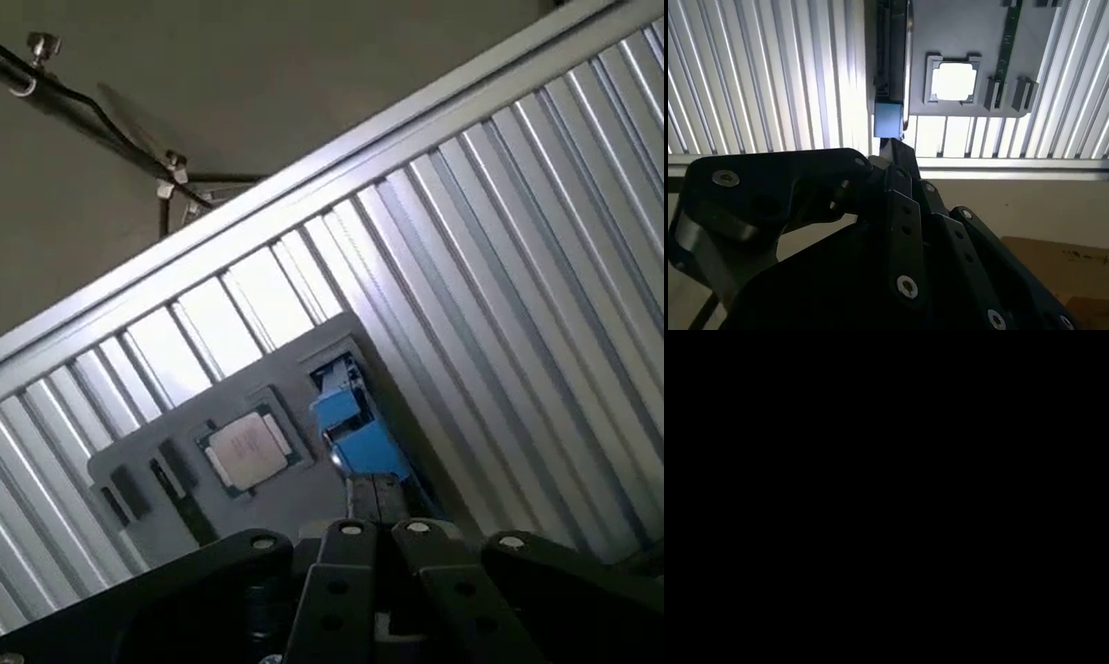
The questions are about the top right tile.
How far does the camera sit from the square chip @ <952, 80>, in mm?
315 millimeters

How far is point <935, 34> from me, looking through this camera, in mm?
303 millimeters

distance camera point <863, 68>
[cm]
32.7 centimeters

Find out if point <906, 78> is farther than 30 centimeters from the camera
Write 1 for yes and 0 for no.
0

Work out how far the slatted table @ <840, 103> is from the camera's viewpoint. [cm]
34.9 centimeters

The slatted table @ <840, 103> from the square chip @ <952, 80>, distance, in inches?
5.5 inches

